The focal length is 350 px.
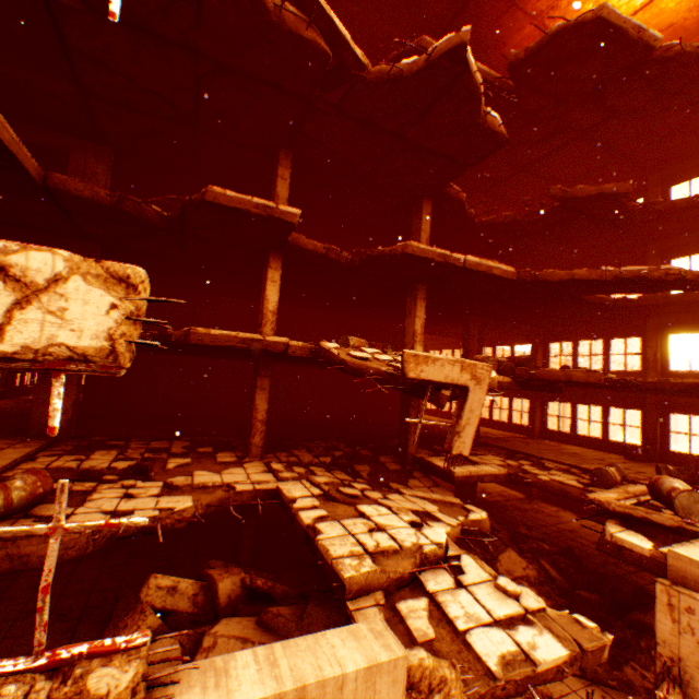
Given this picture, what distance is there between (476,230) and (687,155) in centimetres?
810

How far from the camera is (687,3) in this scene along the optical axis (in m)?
10.9

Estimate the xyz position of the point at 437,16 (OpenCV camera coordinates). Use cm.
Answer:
(298, -1127, 1184)

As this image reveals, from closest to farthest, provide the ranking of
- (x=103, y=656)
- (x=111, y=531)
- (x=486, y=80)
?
1. (x=103, y=656)
2. (x=111, y=531)
3. (x=486, y=80)

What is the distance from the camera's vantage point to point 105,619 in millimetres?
7109

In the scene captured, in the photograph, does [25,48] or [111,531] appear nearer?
[111,531]

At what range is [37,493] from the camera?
206 inches

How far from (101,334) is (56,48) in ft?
30.4

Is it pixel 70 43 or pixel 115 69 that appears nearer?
pixel 70 43

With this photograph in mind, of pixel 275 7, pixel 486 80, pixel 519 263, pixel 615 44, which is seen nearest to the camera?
pixel 275 7

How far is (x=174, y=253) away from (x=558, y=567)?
14.2 metres

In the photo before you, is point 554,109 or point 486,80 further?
point 554,109

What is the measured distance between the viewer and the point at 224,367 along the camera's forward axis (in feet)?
54.0

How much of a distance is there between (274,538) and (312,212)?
11.8 meters

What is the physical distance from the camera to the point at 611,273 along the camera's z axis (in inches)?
364

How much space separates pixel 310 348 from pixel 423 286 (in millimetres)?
5556

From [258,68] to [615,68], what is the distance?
374 inches

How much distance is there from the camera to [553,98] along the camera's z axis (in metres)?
11.0

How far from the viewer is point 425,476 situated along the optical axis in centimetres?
1054

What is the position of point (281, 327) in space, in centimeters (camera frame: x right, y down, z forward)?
(-345, -113, 1767)

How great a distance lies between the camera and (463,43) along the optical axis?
6633 mm

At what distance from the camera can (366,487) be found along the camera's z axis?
8141mm

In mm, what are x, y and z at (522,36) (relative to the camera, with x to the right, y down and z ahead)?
(6075, -10982, 12266)
